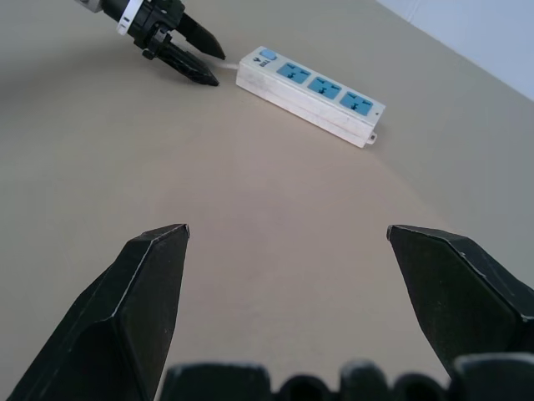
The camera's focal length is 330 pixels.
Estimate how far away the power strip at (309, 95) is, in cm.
36.8
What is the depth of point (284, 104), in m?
0.381
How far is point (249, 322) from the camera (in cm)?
24.1
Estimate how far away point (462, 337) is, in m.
0.070
